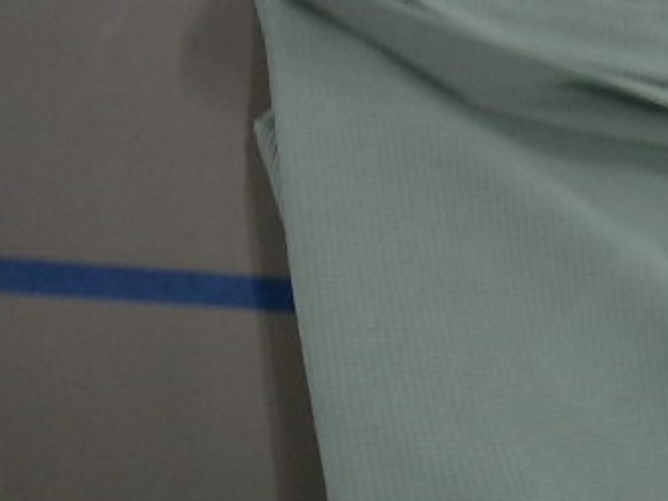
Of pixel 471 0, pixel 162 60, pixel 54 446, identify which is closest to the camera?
pixel 54 446

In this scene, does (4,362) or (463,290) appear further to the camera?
(463,290)

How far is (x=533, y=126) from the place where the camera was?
0.944ft

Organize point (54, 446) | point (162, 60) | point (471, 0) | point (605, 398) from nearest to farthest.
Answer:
1. point (54, 446)
2. point (605, 398)
3. point (162, 60)
4. point (471, 0)

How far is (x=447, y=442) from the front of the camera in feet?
0.794

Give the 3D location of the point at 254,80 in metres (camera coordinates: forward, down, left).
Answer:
(0.280, -0.051, 0.024)

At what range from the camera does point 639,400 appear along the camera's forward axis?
0.257 meters

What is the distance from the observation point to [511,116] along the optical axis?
0.287 metres

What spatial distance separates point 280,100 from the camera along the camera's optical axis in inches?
10.93

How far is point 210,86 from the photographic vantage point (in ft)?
0.910

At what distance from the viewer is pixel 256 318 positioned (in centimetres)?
25.2

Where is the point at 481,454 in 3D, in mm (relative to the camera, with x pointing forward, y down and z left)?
(243, 54, -39)

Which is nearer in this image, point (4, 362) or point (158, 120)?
point (4, 362)

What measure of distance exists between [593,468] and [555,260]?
0.200ft

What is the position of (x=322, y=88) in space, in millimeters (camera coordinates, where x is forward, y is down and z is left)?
(281, -49, 3)

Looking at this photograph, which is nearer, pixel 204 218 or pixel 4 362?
pixel 4 362

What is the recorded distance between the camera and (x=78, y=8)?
281 millimetres

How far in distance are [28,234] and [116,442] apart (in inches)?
2.40

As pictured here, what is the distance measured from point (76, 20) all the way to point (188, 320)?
9.8cm

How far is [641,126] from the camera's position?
292 millimetres

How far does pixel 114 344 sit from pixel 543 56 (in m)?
0.160

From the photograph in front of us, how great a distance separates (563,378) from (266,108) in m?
0.117

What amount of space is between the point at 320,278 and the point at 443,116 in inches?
2.65
